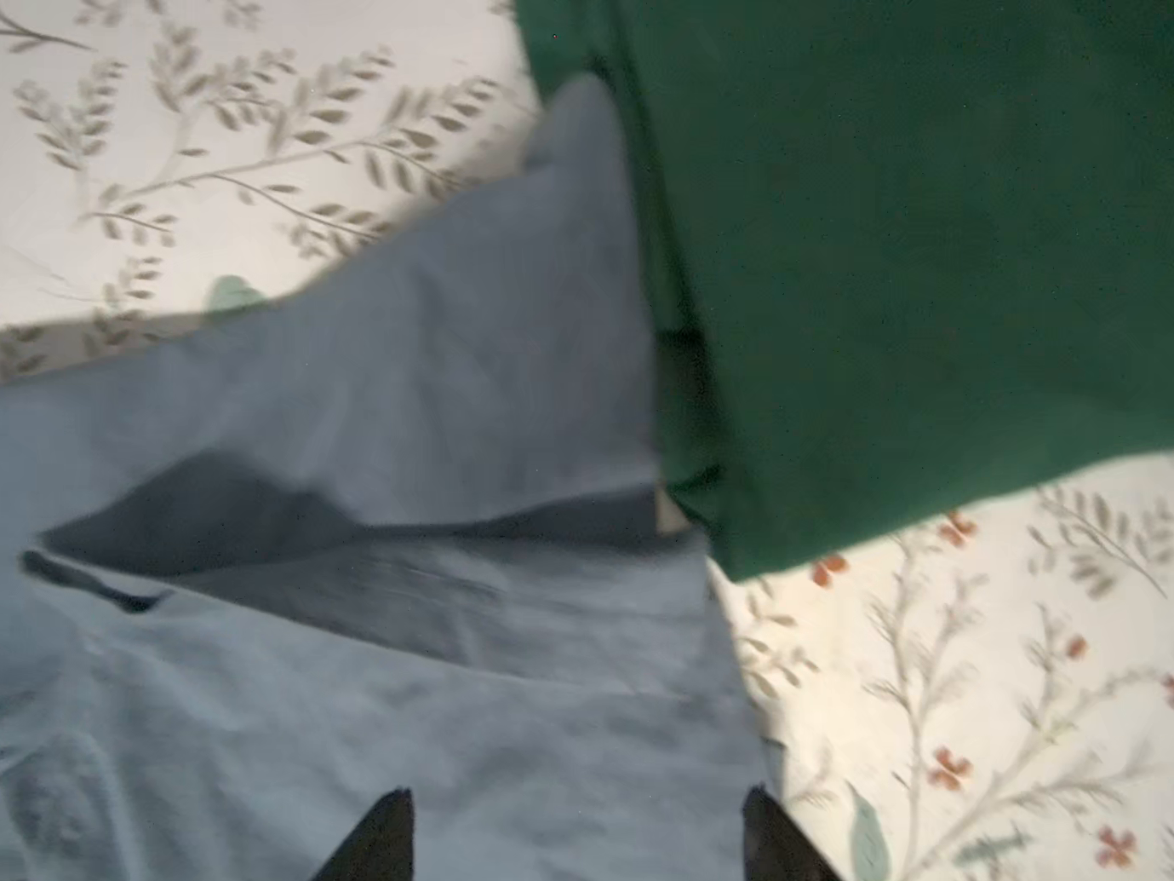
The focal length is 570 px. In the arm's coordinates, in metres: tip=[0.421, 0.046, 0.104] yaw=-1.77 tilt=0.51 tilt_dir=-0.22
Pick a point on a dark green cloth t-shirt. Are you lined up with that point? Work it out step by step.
Dark green cloth t-shirt: at (1031, 239)
Going straight down, the gripper lands at: (570, 687)
Offset right in the picture: about 0.123 m
Offset up in the picture: about 0.117 m
Picture right, in the arm's axes = (cos(yaw), sin(yaw)) = (cos(-1.77), sin(-1.77)) = (-0.198, -0.980)
Picture up, in the arm's axes = (-sin(yaw), cos(yaw)) = (0.980, -0.198)
Move = offset right * picture right + offset up * picture up = 0.123 * (-0.198, -0.980) + 0.117 * (0.980, -0.198) = (0.090, -0.144) m
Goal = tip + move = (0.421, 0.046) + (0.090, -0.144) = (0.511, -0.098) m
Distance to move = sqrt(0.090^2 + (-0.144)^2) = 0.170 m
Lined up (within 0.02 m)? 0.170 >= 0.02, so no
